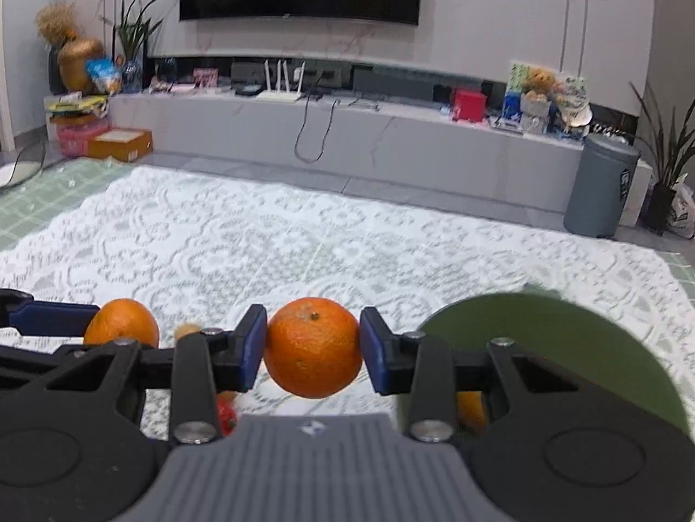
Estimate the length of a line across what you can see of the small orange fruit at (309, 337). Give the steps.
Physical size ≈ 3.7 cm
Edges: (305, 297), (317, 398)
Size in the image = sqrt((317 - 305)^2 + (398 - 297)^2) = 102 px
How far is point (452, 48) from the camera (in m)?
1.680
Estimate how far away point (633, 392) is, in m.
0.195
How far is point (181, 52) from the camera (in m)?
2.077
